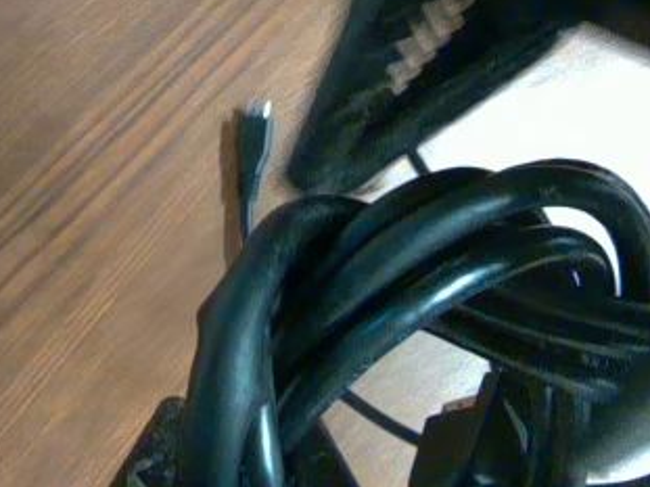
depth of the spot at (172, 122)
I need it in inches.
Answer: 11.7 in
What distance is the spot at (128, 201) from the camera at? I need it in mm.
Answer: 285 mm
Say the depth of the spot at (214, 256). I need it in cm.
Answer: 29.5 cm
